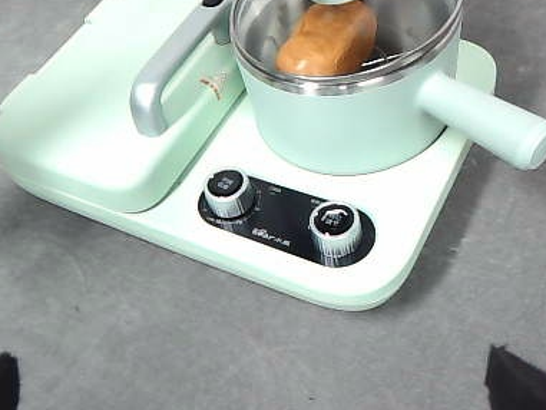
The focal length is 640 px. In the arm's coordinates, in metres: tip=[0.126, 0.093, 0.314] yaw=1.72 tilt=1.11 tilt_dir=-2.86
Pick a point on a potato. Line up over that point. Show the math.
Potato: pixel (328, 37)
Spot straight below the gripper: below the picture
Error right in the picture: about 0.016 m
Error up in the picture: about 0.312 m
Picture right, in the arm's axes = (cos(yaw), sin(yaw)) = (cos(1.72), sin(1.72)) = (-0.149, 0.989)
Picture up, in the arm's axes = (-sin(yaw), cos(yaw)) = (-0.989, -0.149)
Move = error right * picture right + error up * picture up = 0.016 * (-0.149, 0.989) + 0.312 * (-0.989, -0.149) = (-0.311, -0.031) m
Target = tip + move = (0.126, 0.093) + (-0.311, -0.031) = (-0.185, 0.062) m
Length of the move = sqrt((-0.311)^2 + (-0.031)^2) = 0.313 m
Lined up before moving (within 0.02 m)? 0.313 >= 0.02, so no
